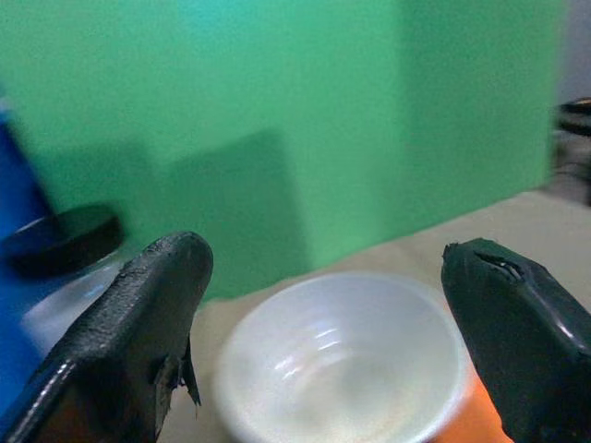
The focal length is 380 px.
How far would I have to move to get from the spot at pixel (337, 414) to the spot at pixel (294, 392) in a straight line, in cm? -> 3.6
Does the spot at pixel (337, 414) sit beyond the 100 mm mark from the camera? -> Yes
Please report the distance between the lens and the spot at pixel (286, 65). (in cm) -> 37.4
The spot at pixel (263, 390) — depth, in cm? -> 26.4
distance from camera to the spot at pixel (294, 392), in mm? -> 281
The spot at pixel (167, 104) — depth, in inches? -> 13.9
